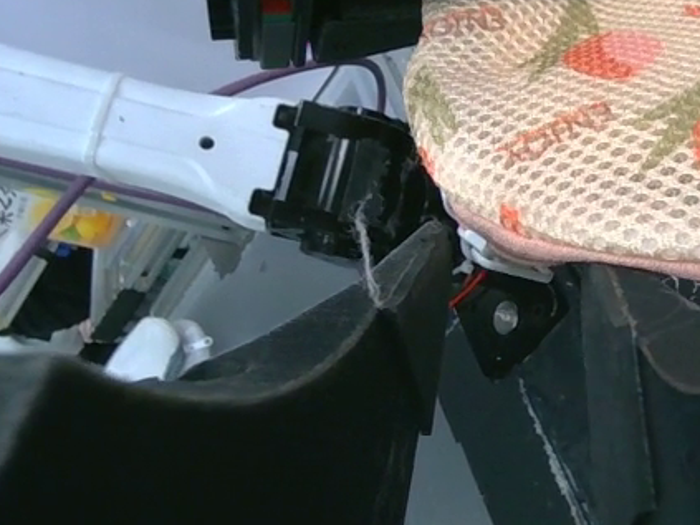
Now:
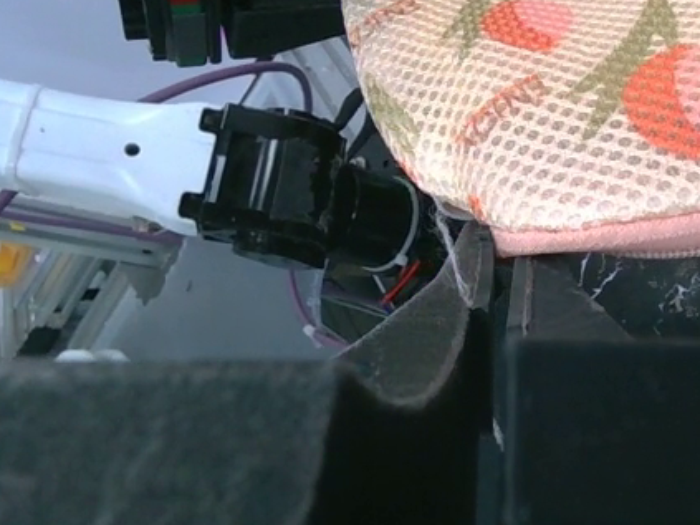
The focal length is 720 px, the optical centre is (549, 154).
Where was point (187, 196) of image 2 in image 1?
[258, 192]
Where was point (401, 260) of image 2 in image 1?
[466, 268]
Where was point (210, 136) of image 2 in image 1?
[284, 133]
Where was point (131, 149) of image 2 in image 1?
[205, 143]
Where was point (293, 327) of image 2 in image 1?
hidden
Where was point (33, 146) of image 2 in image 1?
[113, 135]
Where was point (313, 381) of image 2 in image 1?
on the gripper
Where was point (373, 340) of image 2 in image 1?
on the gripper
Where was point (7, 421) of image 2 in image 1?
on the gripper
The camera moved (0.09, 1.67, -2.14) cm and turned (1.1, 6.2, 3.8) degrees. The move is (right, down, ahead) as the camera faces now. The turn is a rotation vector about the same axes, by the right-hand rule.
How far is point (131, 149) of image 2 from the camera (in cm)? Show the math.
Same point in image 1: (205, 143)
Lens distortion: small
With the camera's turn undone = (205, 143) rotated by (-1.1, -6.2, -3.8) degrees = (104, 183)
Parallax in y = 183 − 149 = 34 px
Pixels from centre = 183 − 154 = 29 px
Depth = (focal length × move down − pixels from centre × move ahead) / parallax = (720 × 1.67 − 29 × (-2.14)) / 34 = (1202.4 − (-62.06)) / 34 = 1264.46 / 34 = 37.2 cm
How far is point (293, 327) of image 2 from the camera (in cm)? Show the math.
Same point in image 1: hidden, so can't triangulate
Depth ≈ 54.6 cm
